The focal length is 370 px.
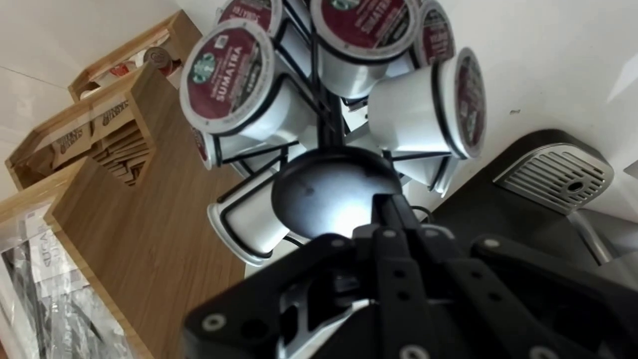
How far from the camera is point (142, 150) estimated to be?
35.6 cm

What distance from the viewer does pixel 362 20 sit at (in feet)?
0.529

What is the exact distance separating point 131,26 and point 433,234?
1.540 ft

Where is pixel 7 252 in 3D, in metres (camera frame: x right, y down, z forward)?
(-0.235, 0.053, 0.274)

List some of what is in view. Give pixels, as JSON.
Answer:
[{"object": "outer wire ring", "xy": [438, 97]}]

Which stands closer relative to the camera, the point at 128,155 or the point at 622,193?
the point at 128,155

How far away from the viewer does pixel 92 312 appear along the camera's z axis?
0.825ft

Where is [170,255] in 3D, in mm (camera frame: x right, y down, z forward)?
(-117, 57, 282)

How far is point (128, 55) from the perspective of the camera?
1.488ft

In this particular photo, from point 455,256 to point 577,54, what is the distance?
20.82 inches

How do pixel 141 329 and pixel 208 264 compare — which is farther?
pixel 208 264

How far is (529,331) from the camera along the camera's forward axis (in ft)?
0.244

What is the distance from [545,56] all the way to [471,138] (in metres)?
0.432

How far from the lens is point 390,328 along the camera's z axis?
0.075 m

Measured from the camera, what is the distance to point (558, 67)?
0.509 metres

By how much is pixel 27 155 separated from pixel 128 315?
245mm

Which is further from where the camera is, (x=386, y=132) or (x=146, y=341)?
(x=146, y=341)

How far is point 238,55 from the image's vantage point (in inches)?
5.81
